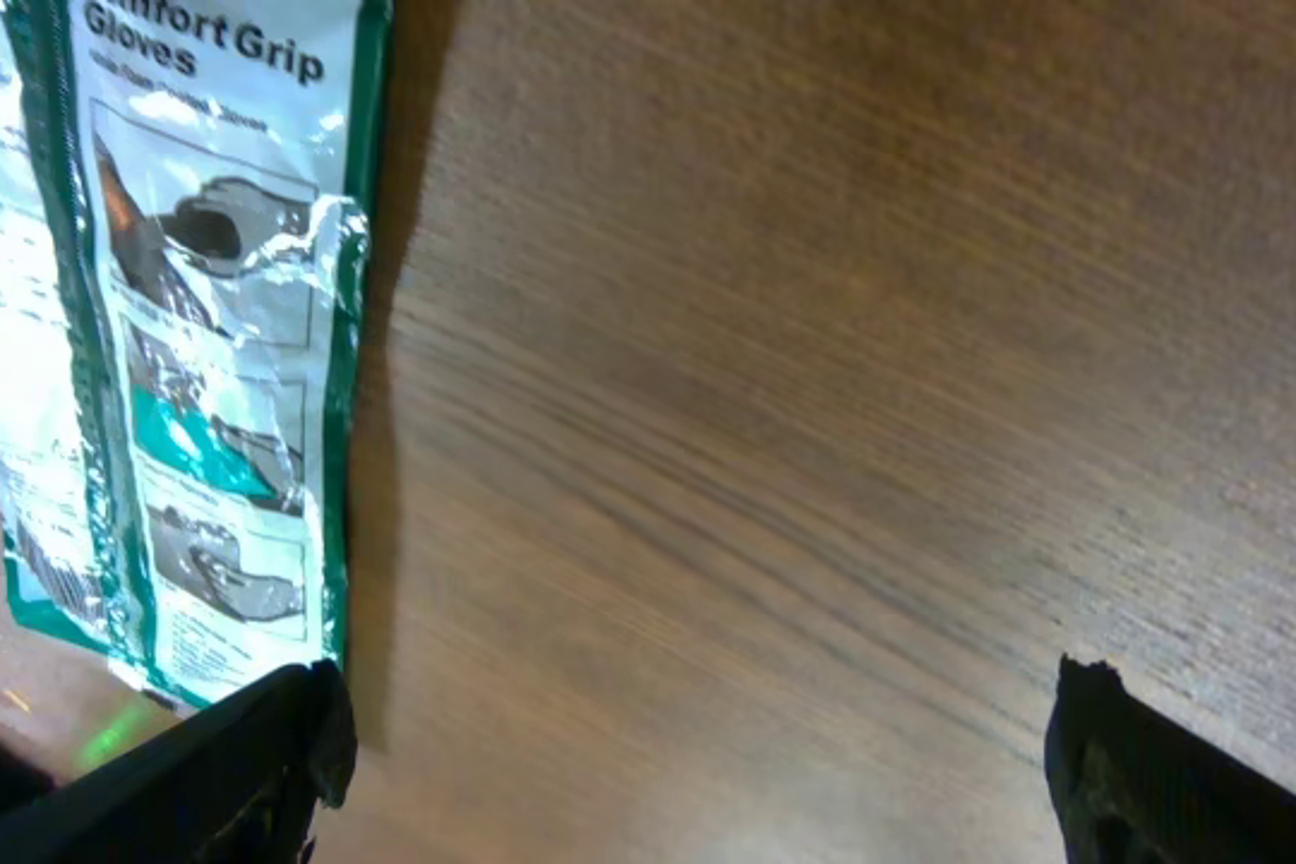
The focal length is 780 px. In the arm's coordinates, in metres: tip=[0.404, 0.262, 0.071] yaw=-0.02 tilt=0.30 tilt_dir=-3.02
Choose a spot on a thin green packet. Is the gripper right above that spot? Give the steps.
Thin green packet: at (200, 99)
Going straight down, the gripper lands at: (790, 436)
Error right in the image ~ -0.115 m
Error up in the image ~ 0.063 m
Image right, in the arm's axes = (cos(yaw), sin(yaw)) = (cos(-0.02), sin(-0.02)) = (1.000, -0.020)
Image up, in the arm's axes = (-sin(yaw), cos(yaw)) = (0.020, 1.000)
Move = error right * image right + error up * image up = -0.115 * (1.000, -0.020) + 0.063 * (0.020, 1.000) = (-0.114, 0.065) m
New position = tip + move = (0.404, 0.262) + (-0.114, 0.065) = (0.290, 0.327) m
Distance to move = sqrt((-0.114)**2 + 0.065**2) = 0.131 m
Lined up (within 0.02 m)? 0.131 >= 0.02, so no
